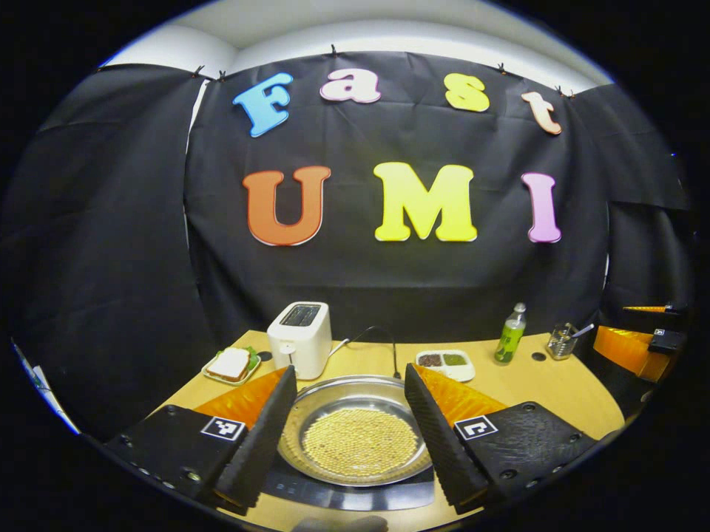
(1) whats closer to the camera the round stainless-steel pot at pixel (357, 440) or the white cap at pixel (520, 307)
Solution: The round stainless-steel pot is in front.
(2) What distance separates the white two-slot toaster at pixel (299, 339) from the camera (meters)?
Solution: Roughly 0.488 m from the viewpoint.
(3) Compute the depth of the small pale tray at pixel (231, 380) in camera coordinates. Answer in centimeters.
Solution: The depth is 45.1 cm.
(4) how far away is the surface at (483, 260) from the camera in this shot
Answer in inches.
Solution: Around 28.6 in.
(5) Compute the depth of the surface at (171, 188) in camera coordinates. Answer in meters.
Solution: The surface at (171, 188) sits about 0.630 m away.
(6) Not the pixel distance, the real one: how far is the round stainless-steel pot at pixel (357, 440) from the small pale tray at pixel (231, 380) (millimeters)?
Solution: Close to 343 mm.
